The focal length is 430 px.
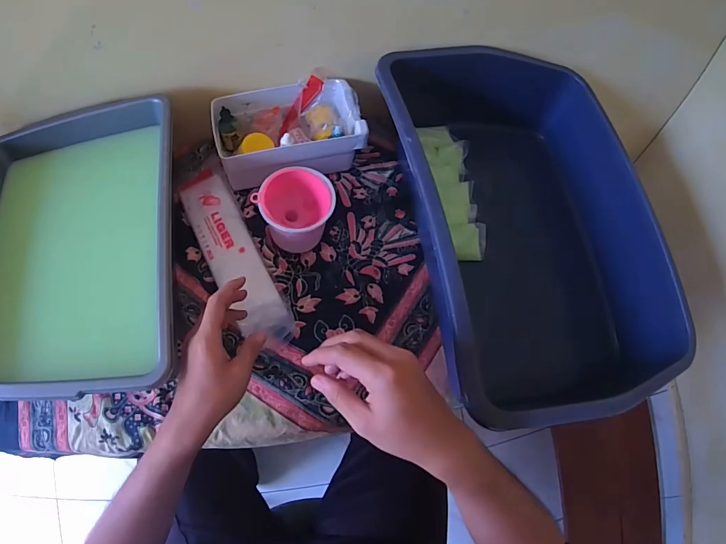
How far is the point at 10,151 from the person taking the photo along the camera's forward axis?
440mm

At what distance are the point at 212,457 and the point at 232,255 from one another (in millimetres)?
279

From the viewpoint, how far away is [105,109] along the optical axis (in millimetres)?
458

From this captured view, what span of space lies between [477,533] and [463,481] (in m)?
0.09

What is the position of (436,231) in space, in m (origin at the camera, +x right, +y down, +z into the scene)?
(0.075, -0.040, 0.425)

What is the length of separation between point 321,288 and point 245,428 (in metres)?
0.20

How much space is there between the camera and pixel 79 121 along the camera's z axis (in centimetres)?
45.2

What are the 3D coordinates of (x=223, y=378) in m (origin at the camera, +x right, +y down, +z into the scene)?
(-0.123, 0.097, 0.359)

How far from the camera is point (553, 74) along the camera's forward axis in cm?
58.8

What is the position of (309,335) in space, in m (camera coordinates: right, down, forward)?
(-0.064, 0.077, 0.510)

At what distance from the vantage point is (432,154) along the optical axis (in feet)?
2.05

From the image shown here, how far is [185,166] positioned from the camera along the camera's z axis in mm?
586

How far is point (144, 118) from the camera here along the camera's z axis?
47.8 centimetres

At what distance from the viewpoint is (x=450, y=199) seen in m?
0.60

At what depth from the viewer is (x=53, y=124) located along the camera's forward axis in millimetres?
447
